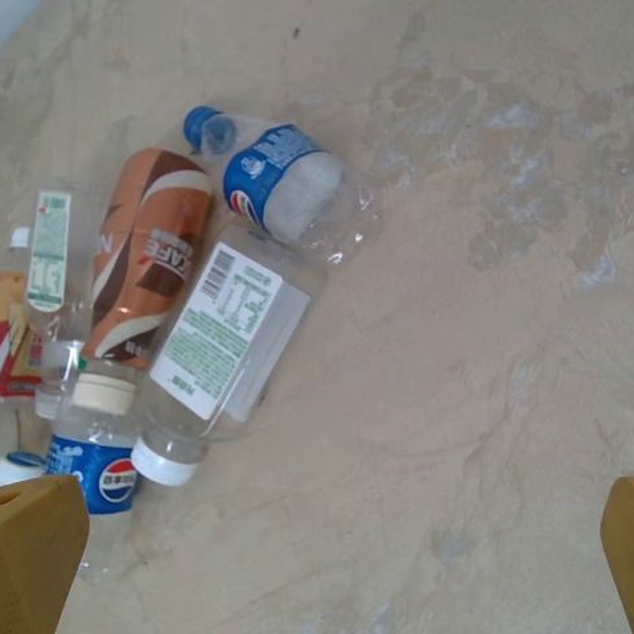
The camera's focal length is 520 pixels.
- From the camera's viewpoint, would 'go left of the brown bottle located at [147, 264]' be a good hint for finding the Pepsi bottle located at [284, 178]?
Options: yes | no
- no
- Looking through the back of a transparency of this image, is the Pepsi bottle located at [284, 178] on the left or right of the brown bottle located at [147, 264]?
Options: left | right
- left
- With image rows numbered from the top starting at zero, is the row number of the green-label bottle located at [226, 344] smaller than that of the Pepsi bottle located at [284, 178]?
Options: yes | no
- no
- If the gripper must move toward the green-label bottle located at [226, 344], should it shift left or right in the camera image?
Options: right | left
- left
